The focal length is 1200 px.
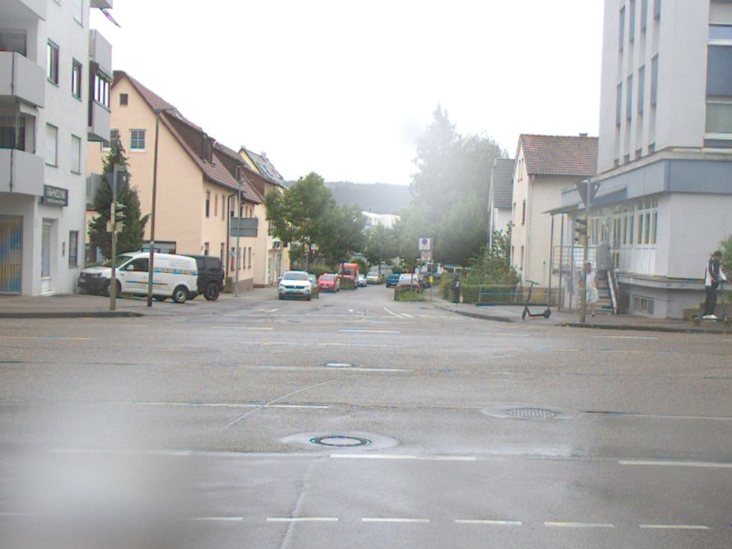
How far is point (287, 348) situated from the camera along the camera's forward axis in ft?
77.5

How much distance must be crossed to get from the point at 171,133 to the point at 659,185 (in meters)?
34.6

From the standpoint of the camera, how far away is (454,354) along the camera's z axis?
22.8 m

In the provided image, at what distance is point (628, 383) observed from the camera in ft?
61.5

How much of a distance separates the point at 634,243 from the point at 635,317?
7.21 m

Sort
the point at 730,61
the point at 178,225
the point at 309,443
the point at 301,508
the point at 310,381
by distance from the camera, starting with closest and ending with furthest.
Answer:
the point at 301,508 < the point at 309,443 < the point at 310,381 < the point at 730,61 < the point at 178,225

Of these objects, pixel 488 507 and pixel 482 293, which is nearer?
pixel 488 507

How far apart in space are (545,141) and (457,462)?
67417 millimetres

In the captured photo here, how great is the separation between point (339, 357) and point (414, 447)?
31.0 ft

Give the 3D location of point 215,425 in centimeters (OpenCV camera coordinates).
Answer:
(-179, 172, 1429)

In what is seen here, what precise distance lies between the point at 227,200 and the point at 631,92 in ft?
122

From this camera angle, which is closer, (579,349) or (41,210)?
(579,349)

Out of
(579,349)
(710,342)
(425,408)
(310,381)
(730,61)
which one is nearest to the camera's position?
(425,408)

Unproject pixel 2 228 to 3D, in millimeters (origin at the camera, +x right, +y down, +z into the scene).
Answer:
(-12021, -1453, 39887)

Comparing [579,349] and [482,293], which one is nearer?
[579,349]

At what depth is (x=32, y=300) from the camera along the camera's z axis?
38217mm

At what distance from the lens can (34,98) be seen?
1492 inches

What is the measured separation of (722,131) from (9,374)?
84.8 feet

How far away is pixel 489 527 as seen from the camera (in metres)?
8.64

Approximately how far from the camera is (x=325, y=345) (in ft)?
79.6

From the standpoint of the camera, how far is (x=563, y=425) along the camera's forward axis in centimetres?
1435

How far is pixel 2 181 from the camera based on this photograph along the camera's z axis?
118 ft

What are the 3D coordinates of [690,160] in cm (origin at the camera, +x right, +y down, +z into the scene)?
(1007, -336, 3699)
